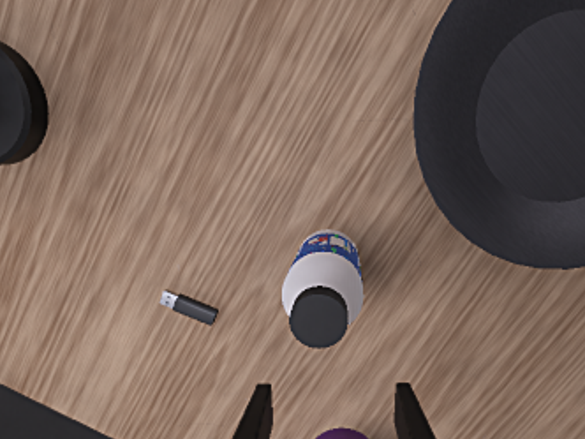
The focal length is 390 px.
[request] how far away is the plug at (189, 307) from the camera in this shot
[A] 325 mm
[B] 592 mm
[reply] A
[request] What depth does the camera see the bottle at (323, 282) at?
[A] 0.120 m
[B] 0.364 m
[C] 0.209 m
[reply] C
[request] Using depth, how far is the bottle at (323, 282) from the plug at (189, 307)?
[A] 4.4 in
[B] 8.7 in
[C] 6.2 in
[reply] C
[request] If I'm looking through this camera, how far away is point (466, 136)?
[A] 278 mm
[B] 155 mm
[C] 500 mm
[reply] A
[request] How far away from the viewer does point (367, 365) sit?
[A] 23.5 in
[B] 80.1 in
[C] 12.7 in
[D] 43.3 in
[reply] C
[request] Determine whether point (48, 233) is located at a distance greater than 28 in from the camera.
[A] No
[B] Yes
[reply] A
